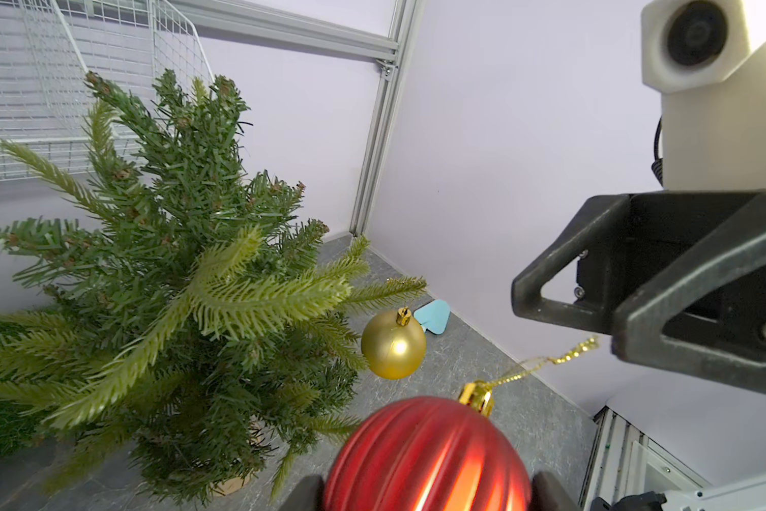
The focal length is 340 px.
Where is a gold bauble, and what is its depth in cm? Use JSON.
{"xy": [392, 340], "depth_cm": 28.7}
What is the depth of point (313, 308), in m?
0.14
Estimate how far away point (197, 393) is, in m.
0.25
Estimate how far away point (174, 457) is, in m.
0.23
